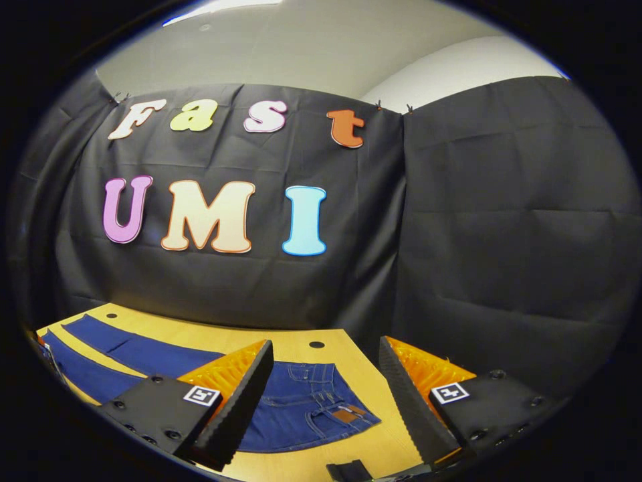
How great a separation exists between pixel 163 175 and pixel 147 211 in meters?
0.163

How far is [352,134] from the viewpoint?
0.845 meters

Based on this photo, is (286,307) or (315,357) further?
(286,307)

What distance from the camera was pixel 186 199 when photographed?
645 mm

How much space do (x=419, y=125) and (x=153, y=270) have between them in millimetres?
1376

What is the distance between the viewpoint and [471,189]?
1.993ft

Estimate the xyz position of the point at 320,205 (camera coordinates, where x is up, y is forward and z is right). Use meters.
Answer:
(0.150, 0.776, -0.002)

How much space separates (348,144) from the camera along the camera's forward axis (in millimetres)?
831

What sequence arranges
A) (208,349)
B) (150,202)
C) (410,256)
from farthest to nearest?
(410,256), (150,202), (208,349)

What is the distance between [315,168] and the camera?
2.567ft

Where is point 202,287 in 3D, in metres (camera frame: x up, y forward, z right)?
(-0.184, 0.660, -0.424)

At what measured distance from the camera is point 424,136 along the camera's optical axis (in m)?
0.802

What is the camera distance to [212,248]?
0.672 meters

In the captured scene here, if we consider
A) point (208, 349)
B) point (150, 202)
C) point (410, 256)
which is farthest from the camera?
point (410, 256)

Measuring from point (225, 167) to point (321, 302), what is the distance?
2.230 ft

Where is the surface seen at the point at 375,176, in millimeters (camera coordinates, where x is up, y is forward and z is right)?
(309, 839, 227)

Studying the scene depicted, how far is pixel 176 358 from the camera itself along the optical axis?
0.373 meters

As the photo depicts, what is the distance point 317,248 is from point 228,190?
400 mm

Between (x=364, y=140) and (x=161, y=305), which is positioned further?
(x=364, y=140)

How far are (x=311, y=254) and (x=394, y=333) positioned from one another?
56.7 cm

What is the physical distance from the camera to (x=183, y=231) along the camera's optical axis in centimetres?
64.6

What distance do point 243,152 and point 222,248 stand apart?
412 millimetres

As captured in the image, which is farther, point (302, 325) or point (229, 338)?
point (302, 325)
